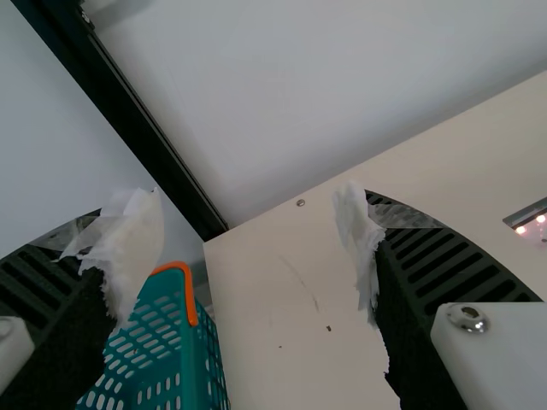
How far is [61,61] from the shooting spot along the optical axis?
0.375 meters

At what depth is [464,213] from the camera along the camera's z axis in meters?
0.405

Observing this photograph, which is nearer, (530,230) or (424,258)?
(424,258)

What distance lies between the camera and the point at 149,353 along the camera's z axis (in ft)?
1.748

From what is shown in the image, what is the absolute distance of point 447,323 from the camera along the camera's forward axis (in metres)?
0.066

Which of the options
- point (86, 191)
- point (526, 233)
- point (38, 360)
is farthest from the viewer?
point (86, 191)

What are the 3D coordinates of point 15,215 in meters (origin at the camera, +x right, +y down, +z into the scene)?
(-0.386, 0.024, 0.494)

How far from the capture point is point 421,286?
0.261ft

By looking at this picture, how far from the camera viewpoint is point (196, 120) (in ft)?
1.591

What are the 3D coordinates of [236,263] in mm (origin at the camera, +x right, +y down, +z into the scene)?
(-53, 92, 478)

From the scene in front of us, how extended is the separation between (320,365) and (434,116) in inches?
17.81

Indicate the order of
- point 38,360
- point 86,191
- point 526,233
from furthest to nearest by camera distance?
point 86,191 > point 526,233 > point 38,360

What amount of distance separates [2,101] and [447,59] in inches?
24.60

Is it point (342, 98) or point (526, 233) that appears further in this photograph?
point (342, 98)

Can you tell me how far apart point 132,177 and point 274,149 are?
222 millimetres

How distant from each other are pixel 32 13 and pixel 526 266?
579 millimetres

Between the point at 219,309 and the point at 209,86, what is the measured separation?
0.993 ft

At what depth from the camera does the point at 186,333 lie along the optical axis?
0.353 meters

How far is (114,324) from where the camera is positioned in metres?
0.098

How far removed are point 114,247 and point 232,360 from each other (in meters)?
0.334

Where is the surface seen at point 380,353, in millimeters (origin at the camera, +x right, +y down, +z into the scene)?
(108, 154, 332)

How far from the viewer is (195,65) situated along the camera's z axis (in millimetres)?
442

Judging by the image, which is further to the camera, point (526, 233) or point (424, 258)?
point (526, 233)
